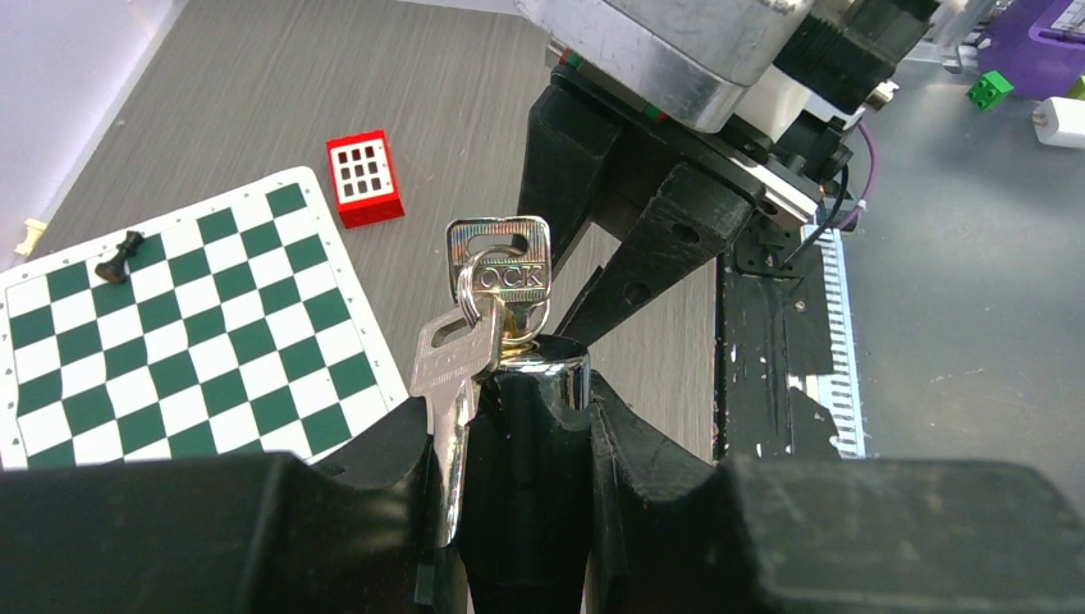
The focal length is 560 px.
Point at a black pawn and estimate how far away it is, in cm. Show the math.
Position in the image: (118, 256)
Edges: (104, 280), (142, 236)
Size in pixels = sqrt((142 - 104)^2 + (280 - 236)^2) = 58 px
Physical size ≈ 5.6 cm
Distance = focal length * physical size / size in pixels = 560 * 5.6 / 58 = 54.1 cm
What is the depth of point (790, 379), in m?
0.528
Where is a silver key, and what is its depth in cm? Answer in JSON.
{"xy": [498, 261], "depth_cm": 9.7}
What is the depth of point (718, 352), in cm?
54.6
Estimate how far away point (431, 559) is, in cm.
9.2
